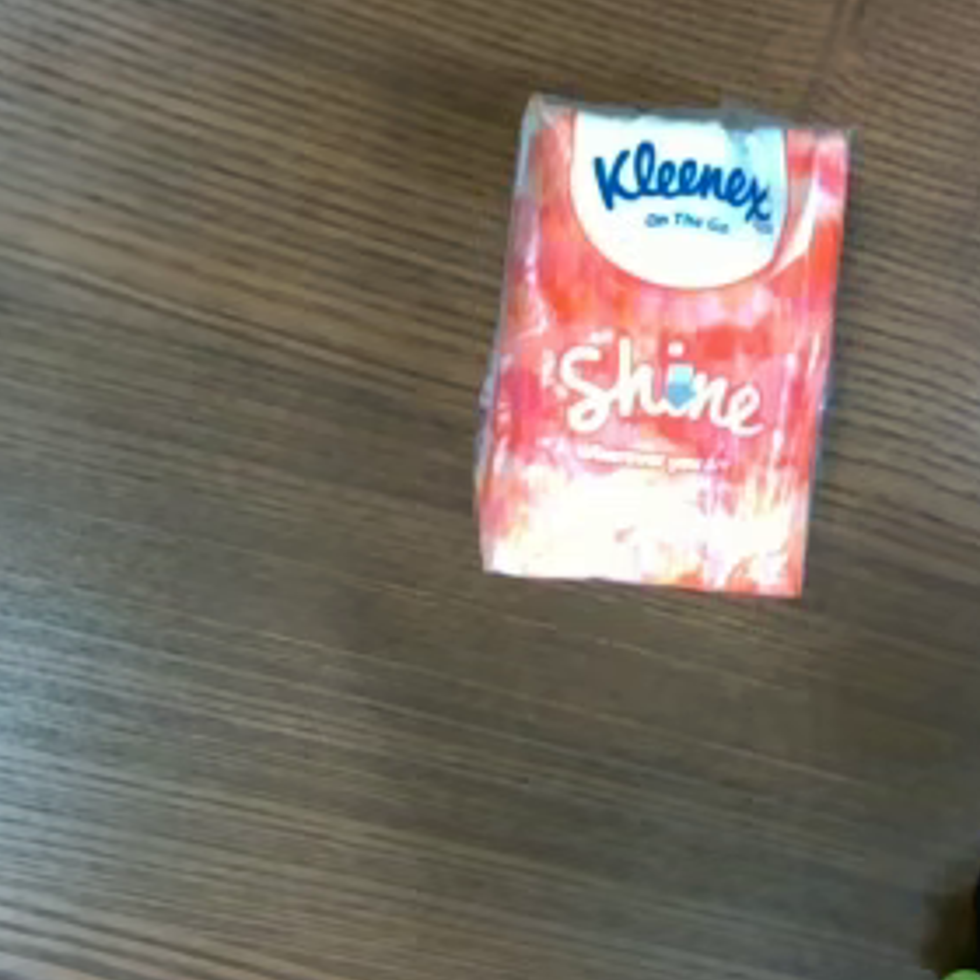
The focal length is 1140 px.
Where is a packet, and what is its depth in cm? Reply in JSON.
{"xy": [677, 218], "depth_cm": 17.1}
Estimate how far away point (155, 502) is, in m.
0.21
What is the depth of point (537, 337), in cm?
17.7
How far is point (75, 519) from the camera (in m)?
0.21
